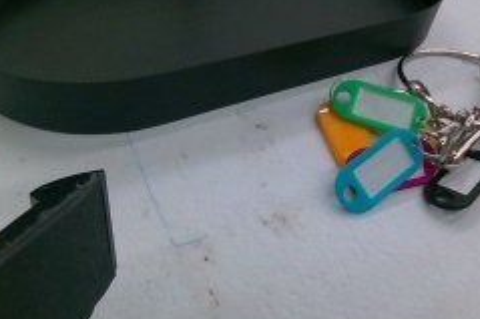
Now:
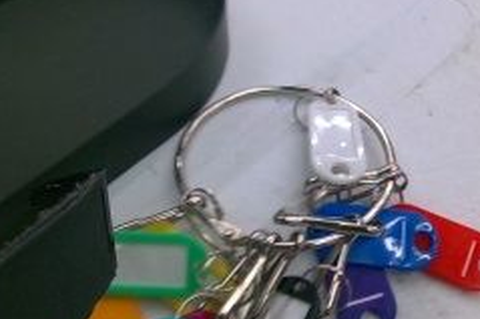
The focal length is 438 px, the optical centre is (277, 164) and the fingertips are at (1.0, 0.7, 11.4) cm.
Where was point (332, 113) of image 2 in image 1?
out of view
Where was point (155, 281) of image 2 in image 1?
[389, 121]
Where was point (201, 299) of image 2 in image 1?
[425, 135]
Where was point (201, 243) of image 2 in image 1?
[425, 106]
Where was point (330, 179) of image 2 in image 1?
out of view
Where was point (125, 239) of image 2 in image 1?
[374, 89]
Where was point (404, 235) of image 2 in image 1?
out of view
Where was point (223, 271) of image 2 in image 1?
[433, 129]
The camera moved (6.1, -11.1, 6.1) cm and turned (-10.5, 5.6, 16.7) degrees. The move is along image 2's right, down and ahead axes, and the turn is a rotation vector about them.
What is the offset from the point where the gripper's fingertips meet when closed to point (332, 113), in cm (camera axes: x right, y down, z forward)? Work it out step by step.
Same point in image 1: out of view, so can't triangulate
Depth by eye ≈ 18.6 cm
Right of the camera = (x − centre x) × depth ÷ focal length = (332 − 277) × 18.6 ÷ 438 = 2.3 cm
Down from the camera = (y − centre y) × depth ÷ focal length = (113 − 164) × 18.6 ÷ 438 = -2.2 cm
Offset = (right, down, depth) − fingertips = (2.3, -2.2, 18.6) − (1.0, 0.7, 11.4) = (1.3, -2.9, 7.2) cm
Between the fingers? no
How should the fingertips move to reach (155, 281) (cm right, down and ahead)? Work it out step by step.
Same point in image 1: (389, 121)
Lens distortion: small
With the camera's turn undone = (389, 121) rotated by (10.5, -5.6, -16.7) degrees = (319, 15)
Parallax in y = 15 − 281 = -266 px
Pixels from centre = 15 − 164 = -149 px
Depth = (focal length × move down − pixels from centre × move ahead) ÷ parallax = (438 × (-11.1) − (-149) × 6.1) ÷ (-266) = (-4861.8 − (-908.9)) ÷ (-266) = -3952.9 ÷ (-266) = 14.9 cm
Right of the camera = (x − centre x) × depth ÷ focal length = (155 − 277) × 14.9 ÷ 438 = -4.2 cm
Down from the camera = (y − centre y) × depth ÷ focal length = (281 − 164) × 14.9 ÷ 438 = 4.0 cm
Offset = (right, down, depth) − fingertips = (-4.2, 4.0, 14.9) − (1.0, 0.7, 11.4) = (-5.2, 3.3, 3.5) cm
Between the fingers? no
